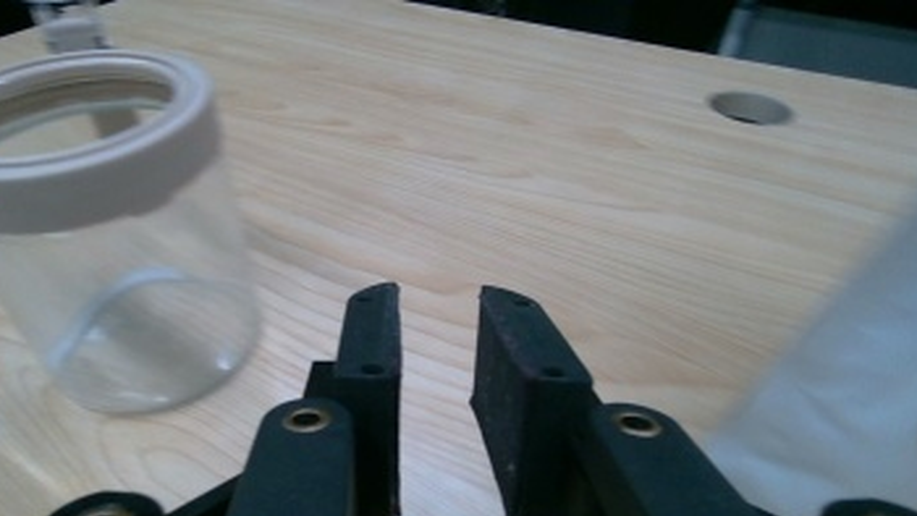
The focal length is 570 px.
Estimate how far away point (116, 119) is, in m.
0.190
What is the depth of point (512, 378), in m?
0.083
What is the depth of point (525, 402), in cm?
7.8
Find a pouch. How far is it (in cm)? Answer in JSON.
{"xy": [860, 381], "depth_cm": 19.9}
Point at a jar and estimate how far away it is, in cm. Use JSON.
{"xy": [100, 223], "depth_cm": 14.1}
